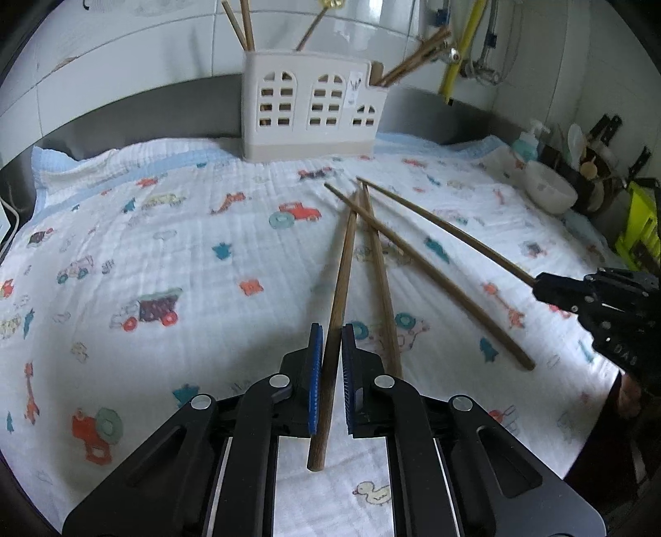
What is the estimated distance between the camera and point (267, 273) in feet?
0.55

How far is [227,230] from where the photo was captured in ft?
0.63

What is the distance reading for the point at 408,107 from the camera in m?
0.40

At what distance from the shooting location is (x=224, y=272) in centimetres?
16.3

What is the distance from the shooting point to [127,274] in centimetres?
14.7

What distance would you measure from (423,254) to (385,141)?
292 mm

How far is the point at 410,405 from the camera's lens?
0.07 meters

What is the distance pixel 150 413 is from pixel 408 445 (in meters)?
0.12

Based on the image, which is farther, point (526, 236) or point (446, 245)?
point (526, 236)

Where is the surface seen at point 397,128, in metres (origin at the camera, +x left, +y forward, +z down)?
(-0.123, 0.426, -0.265)

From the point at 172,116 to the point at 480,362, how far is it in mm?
446

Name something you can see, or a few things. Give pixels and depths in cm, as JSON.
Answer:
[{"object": "white utensil holder", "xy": [314, 112], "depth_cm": 26.6}]

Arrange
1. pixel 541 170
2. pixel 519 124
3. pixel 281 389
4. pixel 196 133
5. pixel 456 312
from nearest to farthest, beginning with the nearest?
pixel 281 389 → pixel 456 312 → pixel 196 133 → pixel 541 170 → pixel 519 124

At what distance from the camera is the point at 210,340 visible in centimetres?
12.8

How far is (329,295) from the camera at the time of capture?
16.1cm

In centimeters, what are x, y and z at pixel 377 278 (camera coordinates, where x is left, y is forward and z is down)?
(-3.1, 17.6, 0.8)

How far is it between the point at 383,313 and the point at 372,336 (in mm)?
19

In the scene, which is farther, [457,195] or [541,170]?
[541,170]
